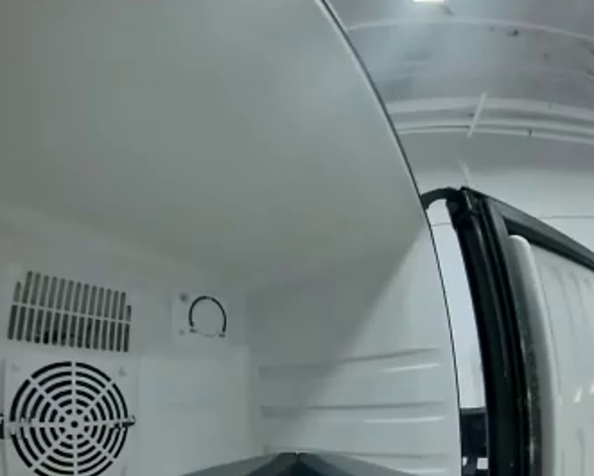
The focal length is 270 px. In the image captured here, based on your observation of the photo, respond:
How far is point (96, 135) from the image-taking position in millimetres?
120

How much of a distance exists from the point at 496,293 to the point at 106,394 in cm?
30.5

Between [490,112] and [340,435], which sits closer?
[340,435]

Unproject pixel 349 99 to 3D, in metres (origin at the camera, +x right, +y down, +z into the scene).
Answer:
(0.024, -0.066, 0.128)

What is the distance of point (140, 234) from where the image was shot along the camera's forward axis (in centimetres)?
19.6

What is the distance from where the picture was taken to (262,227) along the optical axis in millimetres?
206

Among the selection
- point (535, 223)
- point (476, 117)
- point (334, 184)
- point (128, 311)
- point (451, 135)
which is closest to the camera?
point (334, 184)

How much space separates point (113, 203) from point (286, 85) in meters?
0.128

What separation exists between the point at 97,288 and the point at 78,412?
3.65 inches

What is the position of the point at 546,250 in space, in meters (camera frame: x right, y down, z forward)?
(0.276, -0.005, 0.242)

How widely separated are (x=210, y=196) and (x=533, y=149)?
10.447 ft

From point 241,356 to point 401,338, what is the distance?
0.169 meters

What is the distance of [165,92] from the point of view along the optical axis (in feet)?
0.367

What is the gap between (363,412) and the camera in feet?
0.614

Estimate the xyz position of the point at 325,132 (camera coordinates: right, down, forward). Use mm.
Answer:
(14, -55, 142)

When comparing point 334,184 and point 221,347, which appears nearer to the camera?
point 334,184

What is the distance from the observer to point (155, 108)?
0.385 ft

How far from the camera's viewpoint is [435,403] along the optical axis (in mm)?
162

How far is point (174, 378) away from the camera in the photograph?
20.2cm

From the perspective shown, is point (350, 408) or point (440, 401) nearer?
point (440, 401)

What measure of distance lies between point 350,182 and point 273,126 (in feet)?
0.202

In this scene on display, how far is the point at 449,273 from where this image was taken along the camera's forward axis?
1.864 metres

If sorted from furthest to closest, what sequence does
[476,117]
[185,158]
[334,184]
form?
1. [476,117]
2. [334,184]
3. [185,158]
